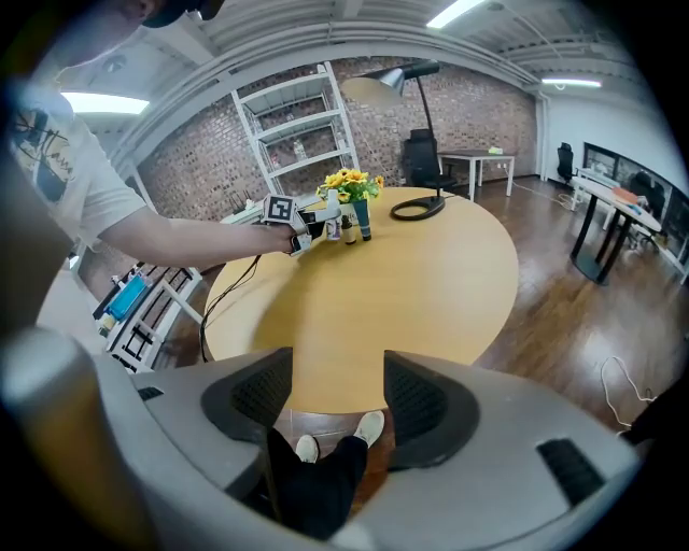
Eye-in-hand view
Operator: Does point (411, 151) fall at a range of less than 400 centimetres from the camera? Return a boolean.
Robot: true
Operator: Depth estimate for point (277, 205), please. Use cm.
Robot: Roughly 34.6 centimetres.
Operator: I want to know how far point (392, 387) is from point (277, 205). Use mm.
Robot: Best guess: 386 millimetres.
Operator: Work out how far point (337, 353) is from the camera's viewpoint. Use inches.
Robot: I'd say 8.7 inches.
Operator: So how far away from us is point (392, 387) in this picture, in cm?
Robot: It's roughly 7.8 centimetres from the lens.
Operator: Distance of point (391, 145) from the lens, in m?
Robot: 2.046 metres.
